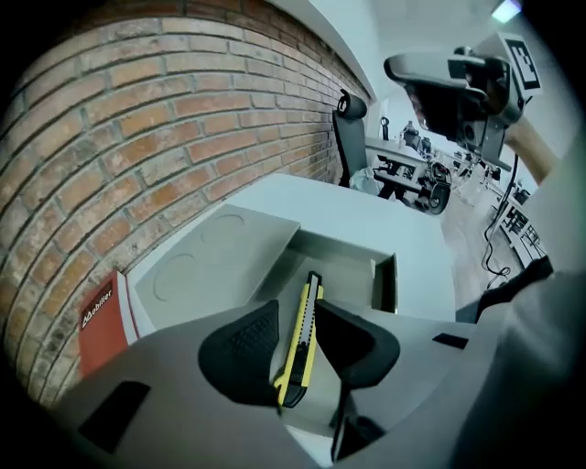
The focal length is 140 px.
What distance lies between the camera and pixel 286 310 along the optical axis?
16.6cm

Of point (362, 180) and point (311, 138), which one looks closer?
point (311, 138)

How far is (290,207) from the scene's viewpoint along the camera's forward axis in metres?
0.34

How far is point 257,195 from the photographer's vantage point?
15.48 inches

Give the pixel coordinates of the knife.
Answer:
[303,334]

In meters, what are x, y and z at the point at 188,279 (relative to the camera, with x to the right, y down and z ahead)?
(-0.138, 0.060, 0.150)

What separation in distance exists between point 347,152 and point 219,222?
2.557 ft

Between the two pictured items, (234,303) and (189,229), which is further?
(189,229)

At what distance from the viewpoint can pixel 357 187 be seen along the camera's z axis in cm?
70.6

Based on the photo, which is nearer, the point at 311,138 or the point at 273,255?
the point at 273,255

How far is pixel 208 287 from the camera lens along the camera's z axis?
14.4 cm

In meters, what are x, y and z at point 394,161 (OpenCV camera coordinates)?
(0.791, -0.574, 0.876)

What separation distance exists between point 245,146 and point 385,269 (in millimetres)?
484

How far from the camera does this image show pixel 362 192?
386mm

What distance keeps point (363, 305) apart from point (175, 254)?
0.29m

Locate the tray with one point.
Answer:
(352, 276)

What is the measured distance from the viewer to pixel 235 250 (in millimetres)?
183

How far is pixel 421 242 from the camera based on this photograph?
235 millimetres

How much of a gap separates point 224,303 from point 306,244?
0.15 metres
